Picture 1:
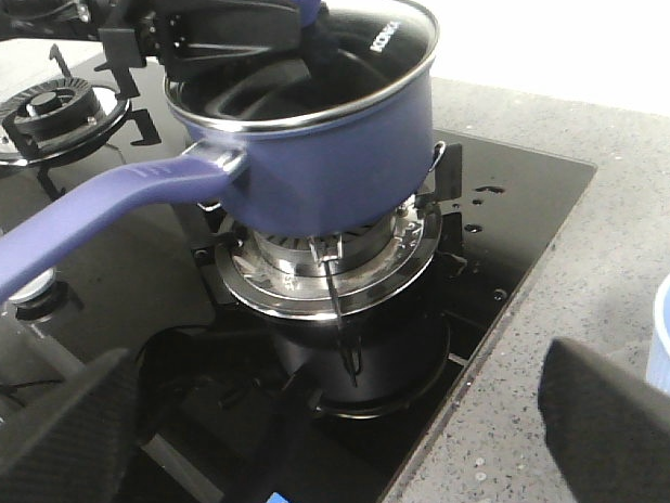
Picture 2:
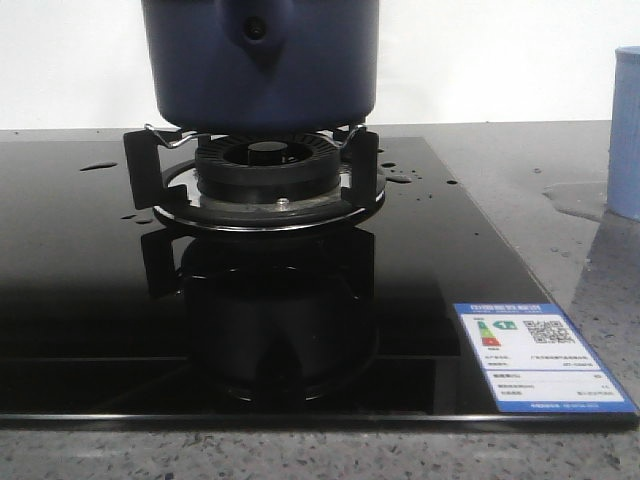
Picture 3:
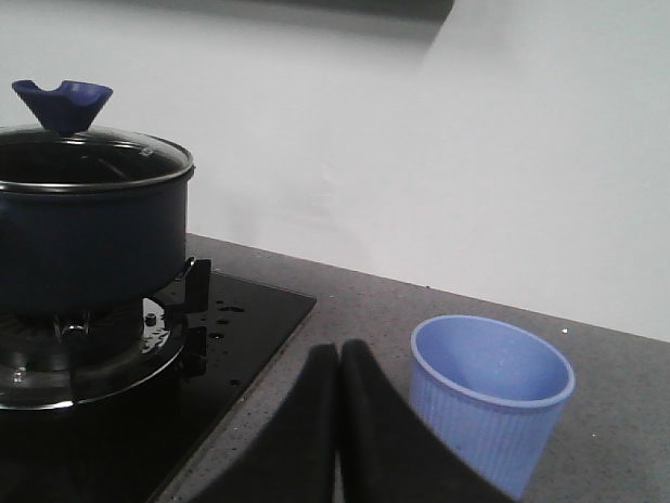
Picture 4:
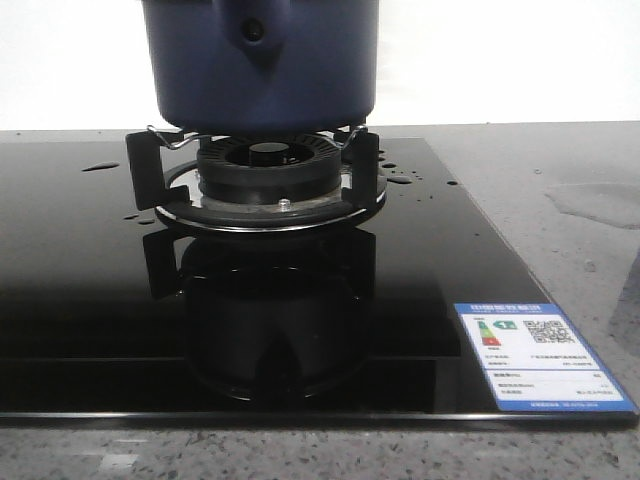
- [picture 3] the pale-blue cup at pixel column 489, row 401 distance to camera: 24.0cm.
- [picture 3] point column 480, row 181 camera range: 56.7cm.
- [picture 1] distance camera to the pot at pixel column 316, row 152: 27.3cm.
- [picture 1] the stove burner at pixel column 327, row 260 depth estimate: 33.7cm.
